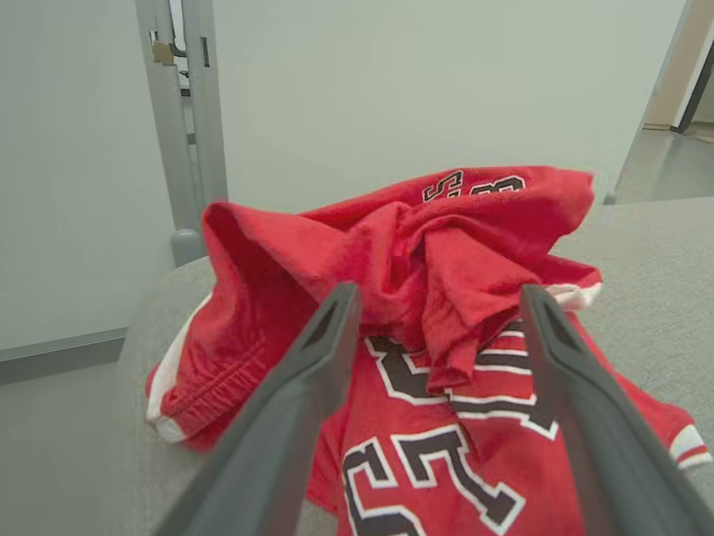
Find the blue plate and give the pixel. No blue plate in this image.
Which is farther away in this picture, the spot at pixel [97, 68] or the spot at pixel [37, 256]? The spot at pixel [37, 256].
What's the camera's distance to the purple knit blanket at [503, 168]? Not in the image.
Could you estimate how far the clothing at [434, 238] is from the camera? 172mm.
